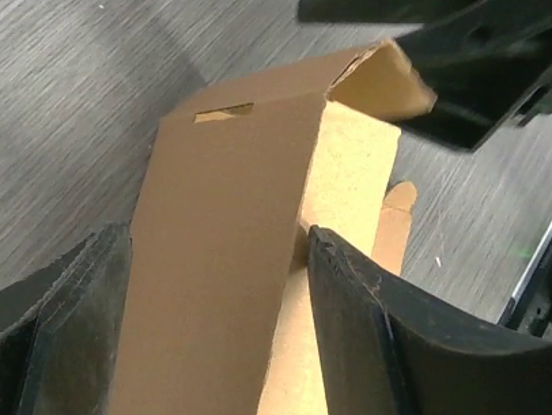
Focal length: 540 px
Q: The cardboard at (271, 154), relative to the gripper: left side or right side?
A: right
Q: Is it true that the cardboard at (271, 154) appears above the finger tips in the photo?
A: Yes.
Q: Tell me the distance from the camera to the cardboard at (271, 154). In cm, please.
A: The camera is 16.9 cm from the cardboard at (271, 154).
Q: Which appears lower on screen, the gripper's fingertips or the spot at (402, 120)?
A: In the photo, the gripper's fingertips appear lower than the spot at (402, 120).
